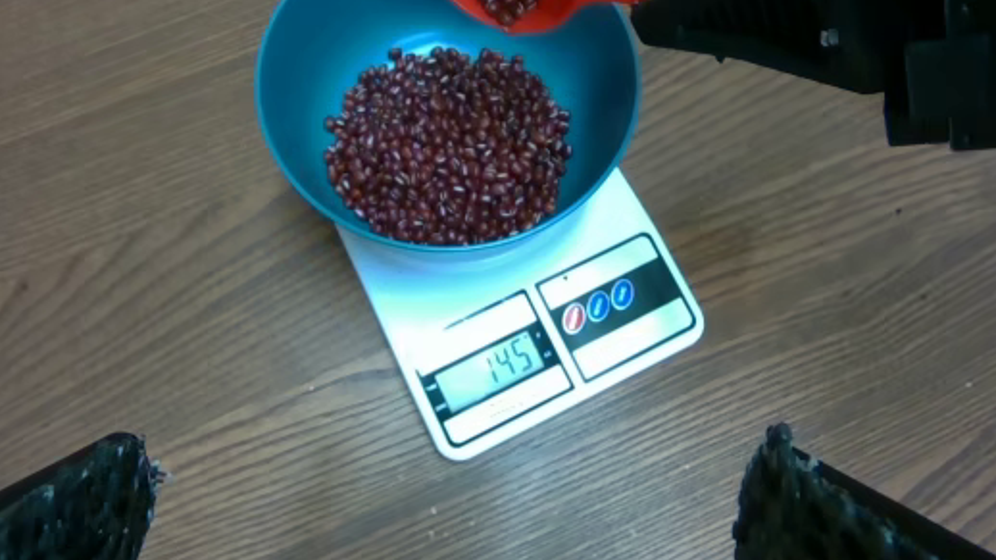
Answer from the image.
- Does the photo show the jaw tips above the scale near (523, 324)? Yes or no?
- no
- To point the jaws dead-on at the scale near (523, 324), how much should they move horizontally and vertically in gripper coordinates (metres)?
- right by 0.034 m, down by 0.103 m
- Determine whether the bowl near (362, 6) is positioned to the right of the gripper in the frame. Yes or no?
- no
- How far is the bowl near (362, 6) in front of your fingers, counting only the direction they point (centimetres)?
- 27.1 cm
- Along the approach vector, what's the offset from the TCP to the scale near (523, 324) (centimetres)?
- 20.0 cm
